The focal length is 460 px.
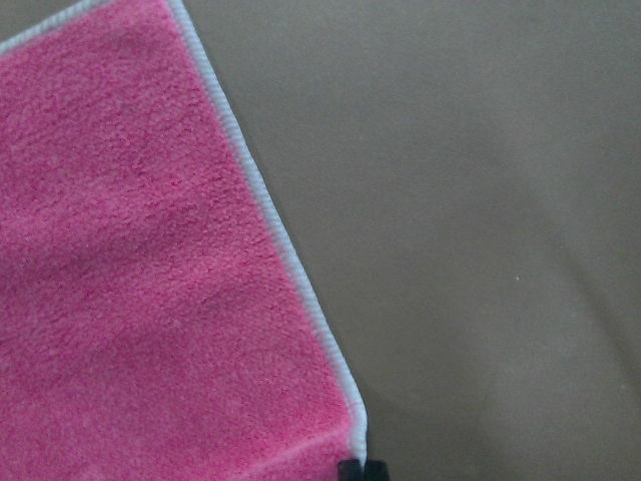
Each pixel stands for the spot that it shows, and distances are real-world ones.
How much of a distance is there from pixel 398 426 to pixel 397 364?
25 millimetres

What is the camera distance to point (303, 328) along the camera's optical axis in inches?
7.28

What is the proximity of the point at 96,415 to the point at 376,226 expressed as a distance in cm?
14.0

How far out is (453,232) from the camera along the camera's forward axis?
7.07 inches

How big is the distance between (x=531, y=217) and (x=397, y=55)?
0.081 meters

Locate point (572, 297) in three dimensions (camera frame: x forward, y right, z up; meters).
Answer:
(0.177, 0.096, -0.022)

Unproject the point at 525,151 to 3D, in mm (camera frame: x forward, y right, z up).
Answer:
(176, 77, 33)

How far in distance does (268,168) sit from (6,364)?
13.7 cm

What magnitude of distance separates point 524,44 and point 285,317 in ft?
0.455

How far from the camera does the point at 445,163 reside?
0.586 feet

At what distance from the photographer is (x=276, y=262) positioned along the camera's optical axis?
185mm

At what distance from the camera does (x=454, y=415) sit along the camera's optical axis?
0.182m

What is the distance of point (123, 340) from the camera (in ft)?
0.622

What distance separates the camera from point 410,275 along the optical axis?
0.596 ft

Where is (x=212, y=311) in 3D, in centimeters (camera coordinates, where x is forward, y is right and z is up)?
(18.7, -4.4, -2.9)

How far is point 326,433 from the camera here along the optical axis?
184mm

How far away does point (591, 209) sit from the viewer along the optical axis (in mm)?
175

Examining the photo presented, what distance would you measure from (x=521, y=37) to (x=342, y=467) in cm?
16.8
